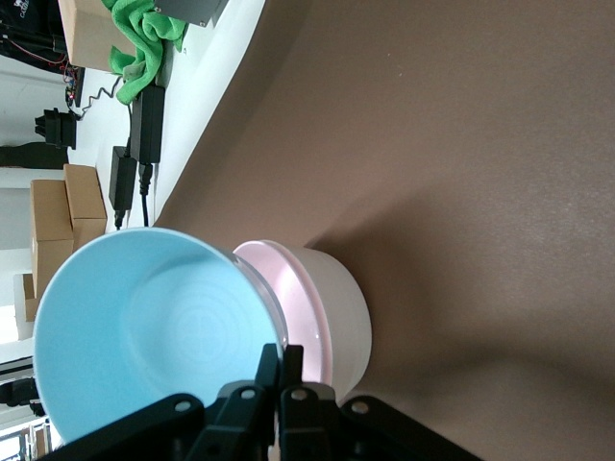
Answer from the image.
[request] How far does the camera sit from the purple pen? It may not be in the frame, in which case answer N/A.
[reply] N/A
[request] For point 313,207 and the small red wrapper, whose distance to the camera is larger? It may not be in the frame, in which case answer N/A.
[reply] N/A
[request] Along the viewing direction, how far away is point 434,53?
[reply] About 18.9 centimeters
[request] Any green cloth in view? Reply YES or NO.
[reply] YES
